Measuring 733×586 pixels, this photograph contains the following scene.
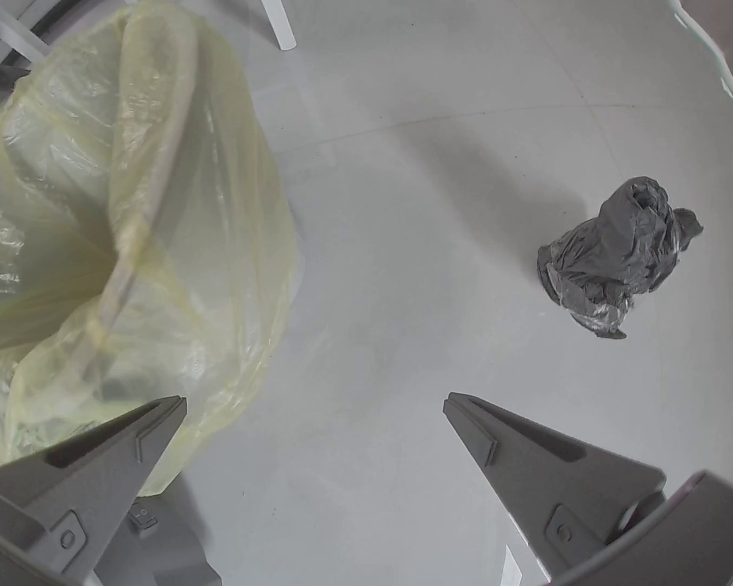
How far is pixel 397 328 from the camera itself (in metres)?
0.29

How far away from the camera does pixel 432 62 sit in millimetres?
312

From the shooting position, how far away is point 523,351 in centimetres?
28.7

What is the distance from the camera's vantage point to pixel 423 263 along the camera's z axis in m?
0.30

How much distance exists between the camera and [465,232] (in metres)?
0.30

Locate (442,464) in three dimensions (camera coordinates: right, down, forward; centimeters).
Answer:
(8.6, 18.2, 28.2)

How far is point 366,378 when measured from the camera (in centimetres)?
29.1

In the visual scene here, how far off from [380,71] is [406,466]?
47.8 centimetres

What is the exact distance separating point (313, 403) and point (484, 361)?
0.598 ft

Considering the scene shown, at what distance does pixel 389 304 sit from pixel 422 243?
7.2cm

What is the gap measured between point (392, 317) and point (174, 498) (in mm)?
384

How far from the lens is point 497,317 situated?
0.29 m

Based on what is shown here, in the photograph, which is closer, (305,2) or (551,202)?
(551,202)

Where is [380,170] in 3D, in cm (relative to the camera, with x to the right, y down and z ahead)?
(2.0, -13.8, 30.4)

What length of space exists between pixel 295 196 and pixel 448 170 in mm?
179

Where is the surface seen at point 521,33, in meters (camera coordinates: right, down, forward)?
(0.265, -0.385, 0.311)

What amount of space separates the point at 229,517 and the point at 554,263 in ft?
1.50

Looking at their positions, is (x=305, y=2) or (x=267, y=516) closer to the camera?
(x=267, y=516)

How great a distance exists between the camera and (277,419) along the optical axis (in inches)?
11.43

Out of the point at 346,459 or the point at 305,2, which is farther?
the point at 305,2

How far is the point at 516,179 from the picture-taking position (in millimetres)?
298
